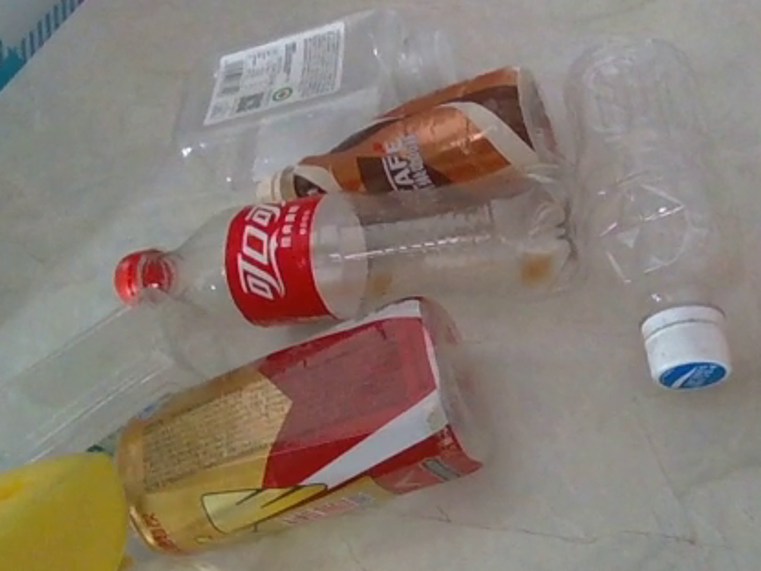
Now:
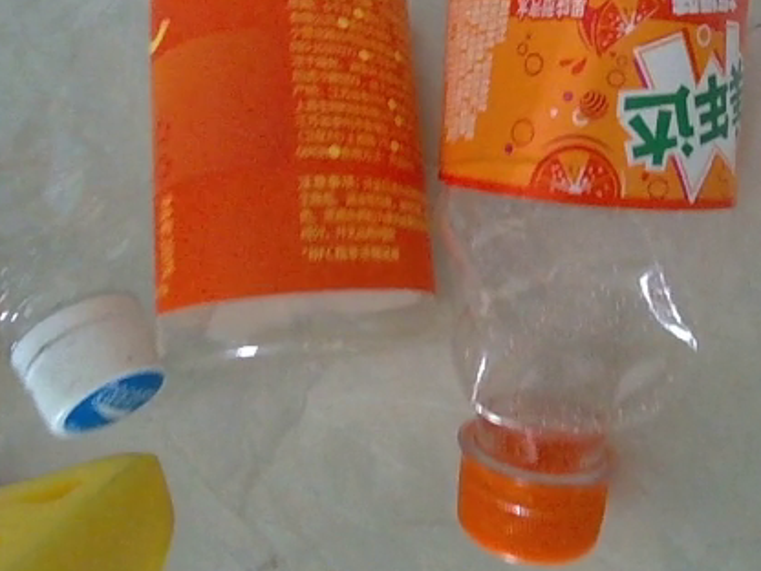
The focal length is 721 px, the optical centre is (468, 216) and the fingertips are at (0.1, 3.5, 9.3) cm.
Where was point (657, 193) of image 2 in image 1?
out of view
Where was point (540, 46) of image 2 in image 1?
out of view
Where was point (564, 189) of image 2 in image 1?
out of view
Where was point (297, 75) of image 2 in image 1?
out of view
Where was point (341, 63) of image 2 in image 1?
out of view
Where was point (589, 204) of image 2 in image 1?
out of view
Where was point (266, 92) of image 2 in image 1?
out of view
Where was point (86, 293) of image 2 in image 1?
[712, 308]
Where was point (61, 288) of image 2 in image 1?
[694, 294]
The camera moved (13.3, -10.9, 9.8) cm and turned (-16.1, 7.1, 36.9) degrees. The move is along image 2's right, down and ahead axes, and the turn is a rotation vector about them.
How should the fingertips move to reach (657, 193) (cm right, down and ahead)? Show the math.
In image 1: out of view, so can't triangulate
Estimated depth ≈ 11.1 cm
Right of the camera = (x - centre x) × depth / focal length = (657 - 468) × 11.1 / 721 = 2.9 cm
Down from the camera = (y - centre y) × depth / focal length = (193 - 216) × 11.1 / 721 = -0.4 cm
From the fingertips = (right, down, depth) - fingertips = (2.9, -0.4, 11.1) - (0.1, 3.5, 9.3) = (2.8, -3.9, 1.8) cm
Between the fingers? no
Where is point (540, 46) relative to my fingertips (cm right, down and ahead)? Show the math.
In image 1: out of view, so can't triangulate
Estimated depth ≈ 11.2 cm
Right of the camera = (x - centre x) × depth / focal length = (540 - 468) × 11.2 / 721 = 1.1 cm
Down from the camera = (y - centre y) × depth / focal length = (46 - 216) × 11.2 / 721 = -2.6 cm
From the fingertips = (right, down, depth) - fingertips = (1.1, -2.6, 11.2) - (0.1, 3.5, 9.3) = (1.0, -6.1, 1.9) cm
Between the fingers? no
